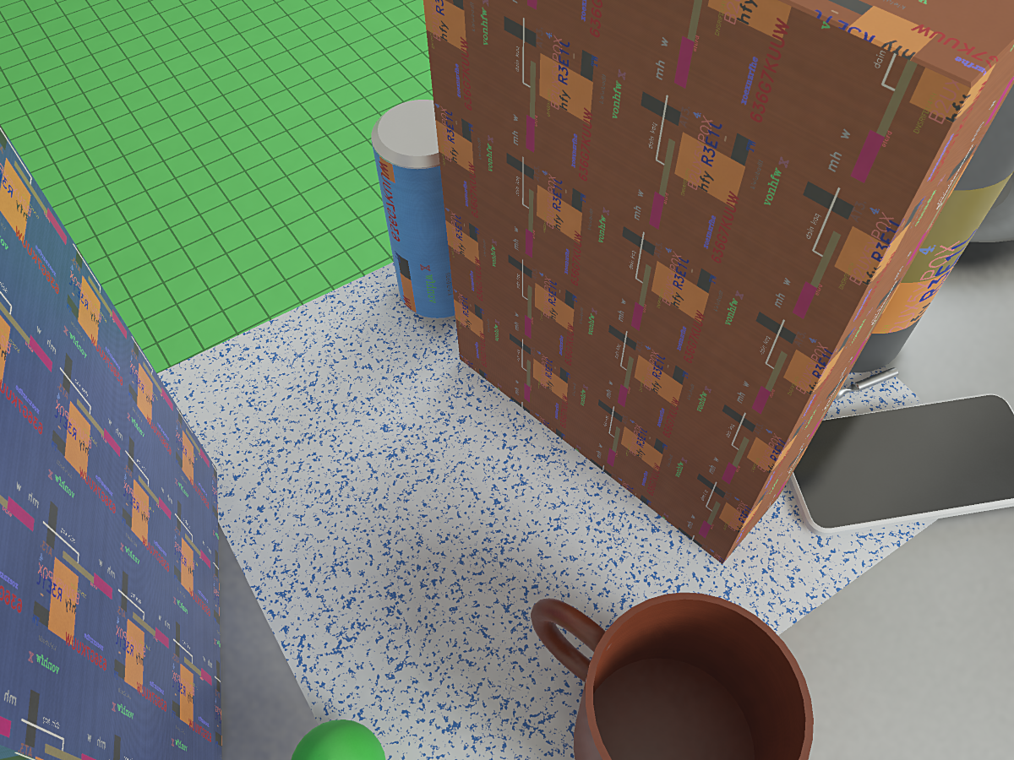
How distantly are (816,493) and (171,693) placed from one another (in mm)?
335

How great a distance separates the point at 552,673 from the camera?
42.2 cm

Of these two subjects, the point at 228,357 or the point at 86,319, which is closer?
the point at 86,319

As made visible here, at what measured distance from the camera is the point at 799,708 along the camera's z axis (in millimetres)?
332

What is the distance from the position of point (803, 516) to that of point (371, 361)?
0.268 meters

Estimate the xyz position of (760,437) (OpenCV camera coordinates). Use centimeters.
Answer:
(10.5, 2.4, 35.3)

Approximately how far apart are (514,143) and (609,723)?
27.0cm

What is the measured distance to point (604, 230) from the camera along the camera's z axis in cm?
33.9

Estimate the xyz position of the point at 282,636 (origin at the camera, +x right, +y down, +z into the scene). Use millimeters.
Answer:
(-114, 131, 434)

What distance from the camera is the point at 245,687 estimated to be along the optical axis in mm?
420

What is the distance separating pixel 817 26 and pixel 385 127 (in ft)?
0.898

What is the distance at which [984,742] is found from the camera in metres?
0.402

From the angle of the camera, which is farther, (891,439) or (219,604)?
(891,439)

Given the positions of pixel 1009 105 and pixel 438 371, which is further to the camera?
pixel 438 371

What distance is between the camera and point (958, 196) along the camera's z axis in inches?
15.66

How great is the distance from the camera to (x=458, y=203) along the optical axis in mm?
408

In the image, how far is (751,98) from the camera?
249 millimetres
